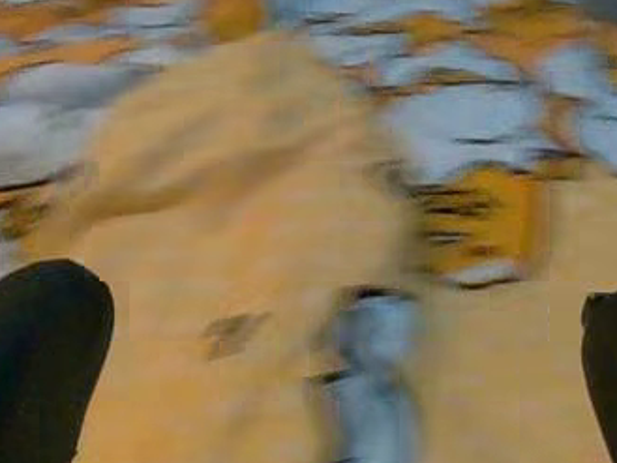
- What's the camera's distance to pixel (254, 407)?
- around 31.4 cm
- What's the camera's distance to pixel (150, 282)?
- around 39.9 cm
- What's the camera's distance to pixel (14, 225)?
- around 49.7 cm
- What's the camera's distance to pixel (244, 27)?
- around 79.6 cm
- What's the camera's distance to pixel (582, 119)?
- around 61.8 cm
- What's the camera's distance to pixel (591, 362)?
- around 10.3 cm
